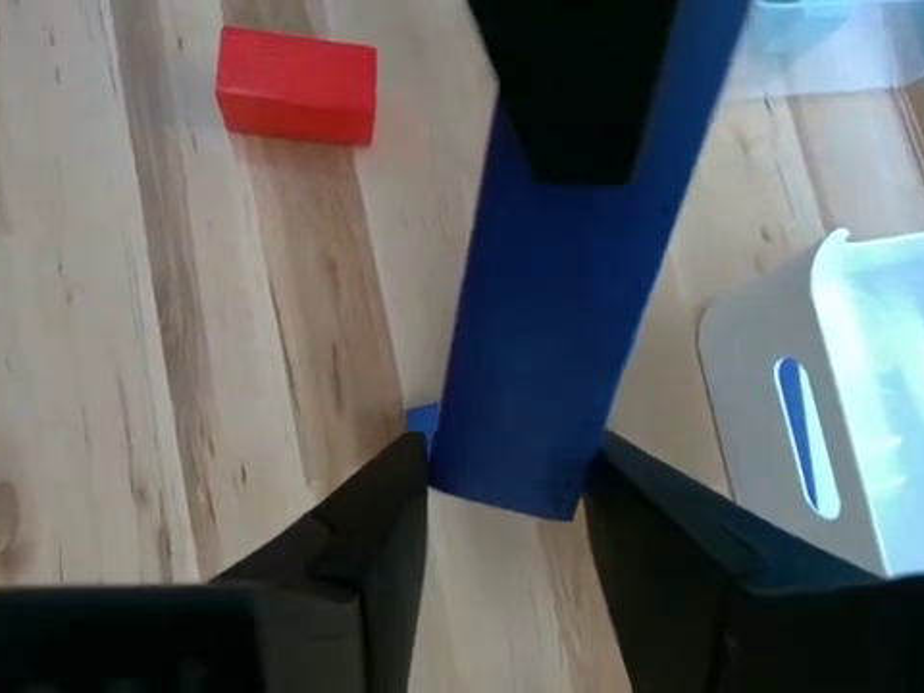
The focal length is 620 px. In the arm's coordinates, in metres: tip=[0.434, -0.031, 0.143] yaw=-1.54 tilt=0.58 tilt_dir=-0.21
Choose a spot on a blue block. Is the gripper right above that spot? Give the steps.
Blue block: at (564, 289)
Going straight down, the gripper lands at: (510, 453)
Gap right in the picture ≈ 0.001 m
Gap up in the picture ≈ 0.021 m
Picture right, in the arm's axes = (cos(yaw), sin(yaw)) = (cos(-1.54), sin(-1.54)) = (0.031, -1.000)
Picture up, in the arm's axes = (-sin(yaw), cos(yaw)) = (1.000, 0.031)
Move = gap right × picture right + gap up × picture up = 0.001 × (0.031, -1.000) + 0.021 × (1.000, 0.031) = (0.021, 0.000) m
Target = tip + move = (0.434, -0.031) + (0.021, 0.000) = (0.455, -0.031) m
Distance to move = √(0.021² + 0.000²) = 0.021 m
Lined up (within 0.02 m)? 0.021 ≥ 0.02, so no
